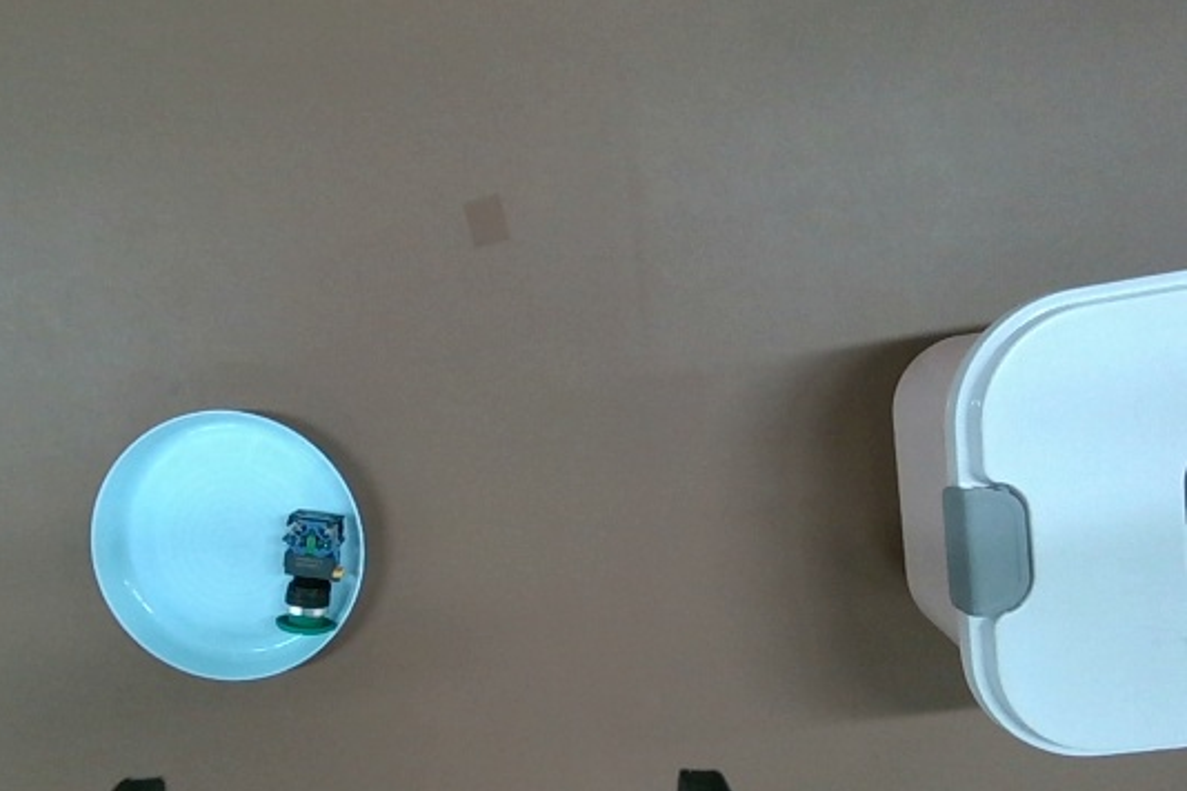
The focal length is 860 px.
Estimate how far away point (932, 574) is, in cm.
48.0
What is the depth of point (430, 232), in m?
0.558
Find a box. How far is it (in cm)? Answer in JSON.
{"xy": [1076, 523], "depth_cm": 41.1}
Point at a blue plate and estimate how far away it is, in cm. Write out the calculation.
Pixel: (198, 565)
Edge pixels: (92, 546), (363, 546)
Span in pixels = 363 - 92 = 271 px
Actual span ≈ 18.3 cm
Depth = focal length × actual span / span in pixels = 860 × 18.3 / 271 = 58.1 cm
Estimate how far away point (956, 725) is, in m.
0.587
